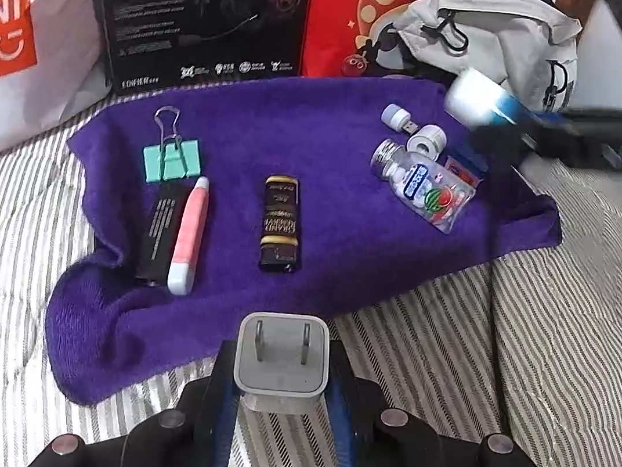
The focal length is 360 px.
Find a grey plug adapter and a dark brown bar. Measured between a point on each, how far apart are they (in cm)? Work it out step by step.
Grey plug adapter: pixel (281, 356), depth ≈ 10.2 cm
Dark brown bar: pixel (281, 223), depth ≈ 22.5 cm
Gap in the image plane ≈ 5.1 cm
Depth gap = 22.5 - 10.2 = 12.3 cm
Distance = √(gap in the image plane² + depth gap²) = √(5.1² + 12.3²) = 13.3 cm
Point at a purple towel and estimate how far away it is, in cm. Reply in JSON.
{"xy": [333, 130], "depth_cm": 30.9}
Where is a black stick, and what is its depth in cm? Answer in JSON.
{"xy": [156, 229], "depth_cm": 21.3}
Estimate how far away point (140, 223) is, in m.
0.220
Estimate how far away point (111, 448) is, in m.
0.071
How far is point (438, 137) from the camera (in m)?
0.281
